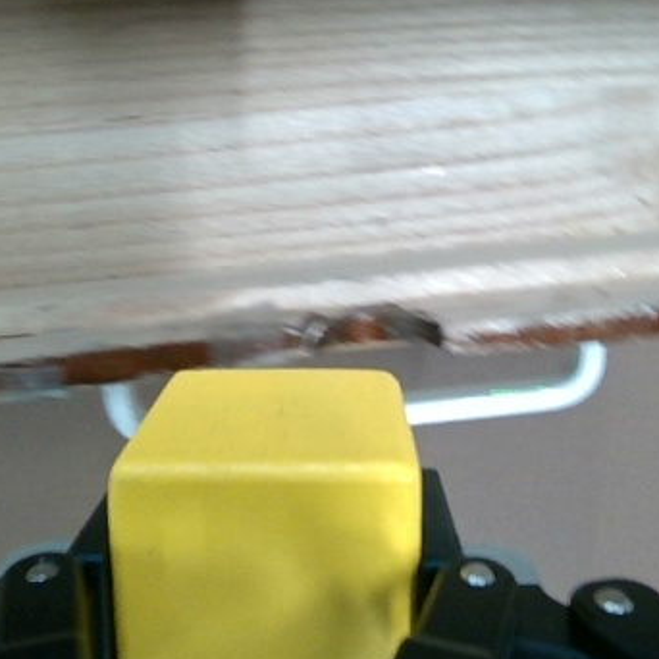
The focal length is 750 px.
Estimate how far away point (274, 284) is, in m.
0.24
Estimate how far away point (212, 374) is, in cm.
16.4
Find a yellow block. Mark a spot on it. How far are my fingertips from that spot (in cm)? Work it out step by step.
Where the fingertips would meet: at (285, 509), depth ≈ 16.4 cm
Yellow block: at (263, 500), depth ≈ 12.1 cm
Forward = object depth - fingertip depth = 12.1 - 16.4 = -4.3 cm
Right of the fingertips ≈ -0.1 cm
Down from the fingertips ≈ -1.7 cm
Straight-line distance = sqrt(forward^2 + right^2 + down^2) = sqrt((-4.3)^2 + (-0.1)^2 + (-1.7)^2) = 4.6 cm
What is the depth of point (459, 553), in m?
0.12
